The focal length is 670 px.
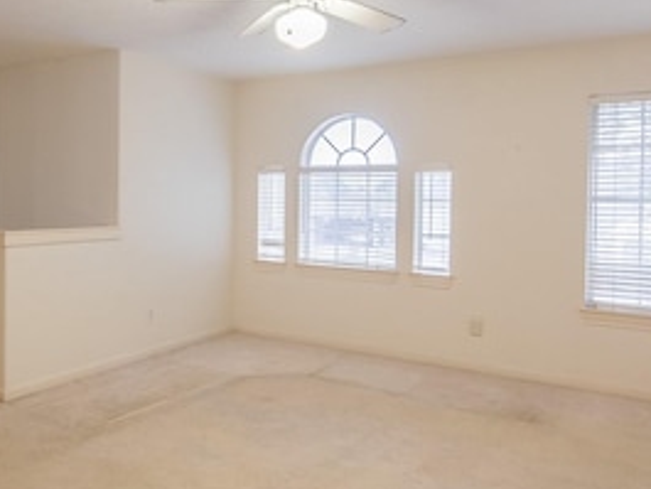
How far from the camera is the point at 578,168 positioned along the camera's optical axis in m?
5.00

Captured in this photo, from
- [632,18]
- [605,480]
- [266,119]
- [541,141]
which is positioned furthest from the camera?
[266,119]

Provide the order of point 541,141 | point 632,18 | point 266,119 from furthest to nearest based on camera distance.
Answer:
point 266,119 > point 541,141 > point 632,18

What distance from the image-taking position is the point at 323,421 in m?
4.03

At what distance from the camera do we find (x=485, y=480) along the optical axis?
3.38m

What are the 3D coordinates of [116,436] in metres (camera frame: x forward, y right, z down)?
(3.56, -1.16, 1.04)

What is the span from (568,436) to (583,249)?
1472 millimetres

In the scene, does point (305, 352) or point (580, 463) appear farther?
point (305, 352)

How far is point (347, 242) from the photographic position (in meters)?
5.88

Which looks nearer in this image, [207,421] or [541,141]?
[207,421]

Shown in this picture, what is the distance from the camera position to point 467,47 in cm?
500

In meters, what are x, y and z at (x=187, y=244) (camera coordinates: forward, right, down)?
(5.68, -1.22, -0.01)

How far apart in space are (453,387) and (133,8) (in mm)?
3291

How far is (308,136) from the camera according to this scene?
5904 mm

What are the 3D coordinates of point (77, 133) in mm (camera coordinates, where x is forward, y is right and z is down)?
(5026, -1995, -888)

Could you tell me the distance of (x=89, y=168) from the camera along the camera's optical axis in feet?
16.3

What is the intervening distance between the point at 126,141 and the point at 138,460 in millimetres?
2538

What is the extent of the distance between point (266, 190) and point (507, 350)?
2406 mm

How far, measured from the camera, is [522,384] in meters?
5.11

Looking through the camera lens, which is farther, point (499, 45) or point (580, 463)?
point (499, 45)

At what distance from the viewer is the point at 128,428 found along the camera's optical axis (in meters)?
3.68

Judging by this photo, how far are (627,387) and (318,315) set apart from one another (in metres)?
2.32

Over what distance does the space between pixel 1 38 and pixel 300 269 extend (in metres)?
3.14
